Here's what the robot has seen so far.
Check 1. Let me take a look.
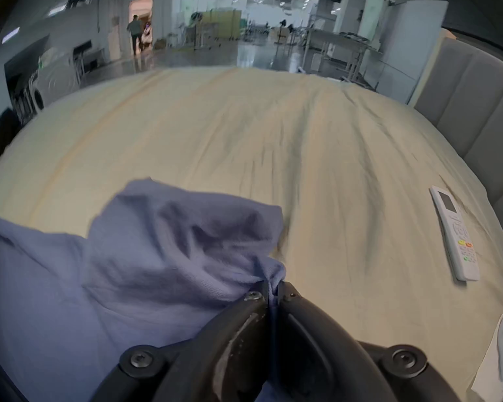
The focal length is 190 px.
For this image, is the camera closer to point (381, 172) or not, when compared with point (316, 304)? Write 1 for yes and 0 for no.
0
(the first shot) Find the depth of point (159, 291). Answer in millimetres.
110
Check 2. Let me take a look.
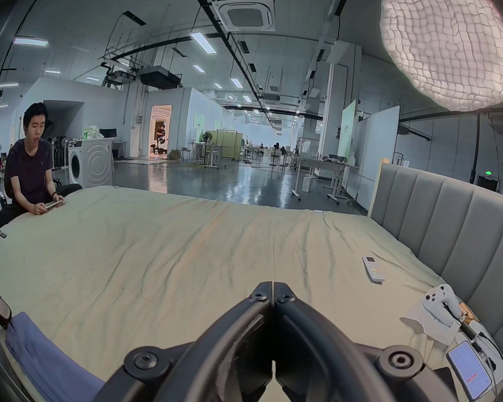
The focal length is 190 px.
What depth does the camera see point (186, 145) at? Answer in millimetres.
6602
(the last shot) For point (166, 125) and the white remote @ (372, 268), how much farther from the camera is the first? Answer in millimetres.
6080
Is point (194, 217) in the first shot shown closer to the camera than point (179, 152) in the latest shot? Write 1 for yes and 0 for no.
1
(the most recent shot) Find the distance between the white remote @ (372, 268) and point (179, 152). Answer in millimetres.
7024
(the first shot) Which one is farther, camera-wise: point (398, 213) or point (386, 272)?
point (398, 213)
